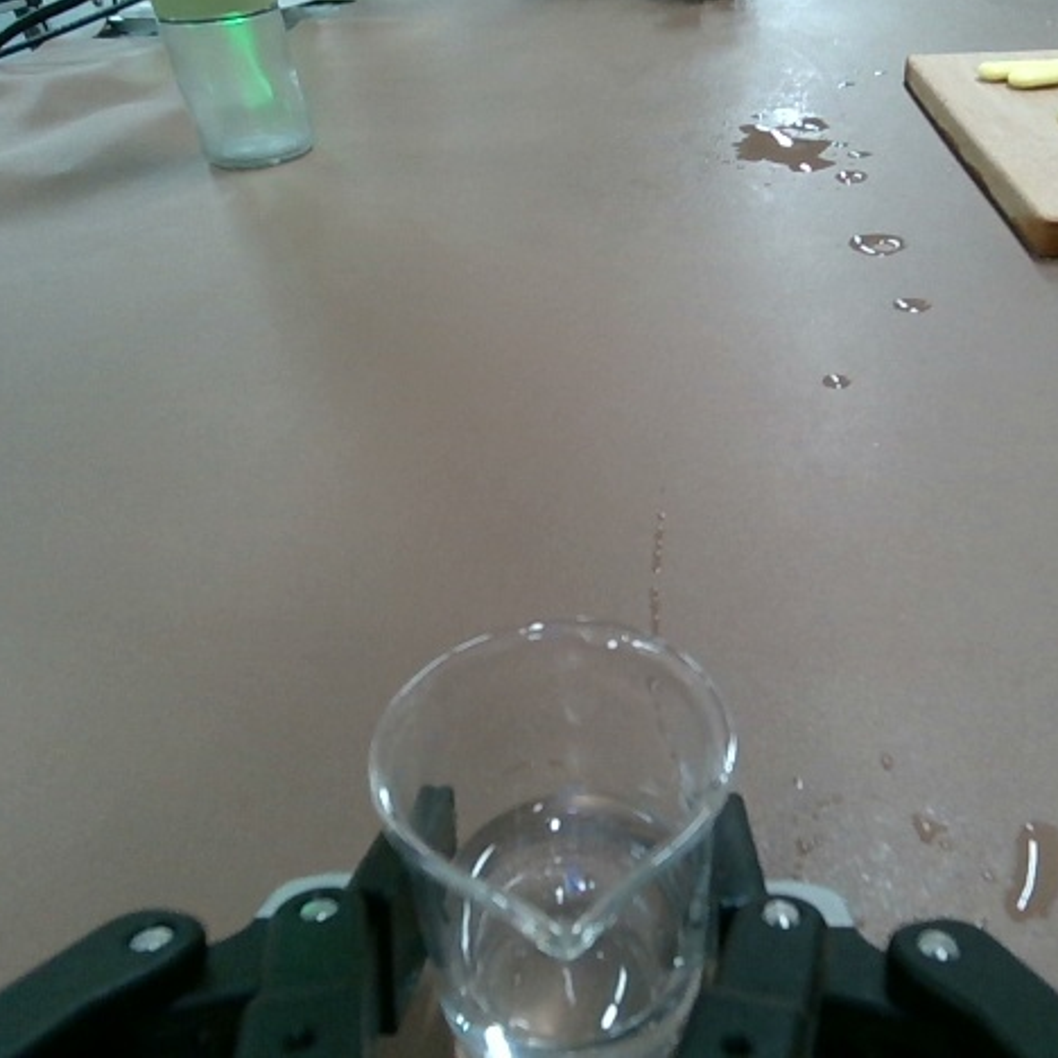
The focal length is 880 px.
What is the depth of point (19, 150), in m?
0.605
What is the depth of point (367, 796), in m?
0.188
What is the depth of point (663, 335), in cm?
34.6
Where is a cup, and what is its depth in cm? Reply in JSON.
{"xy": [552, 762], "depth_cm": 18.2}
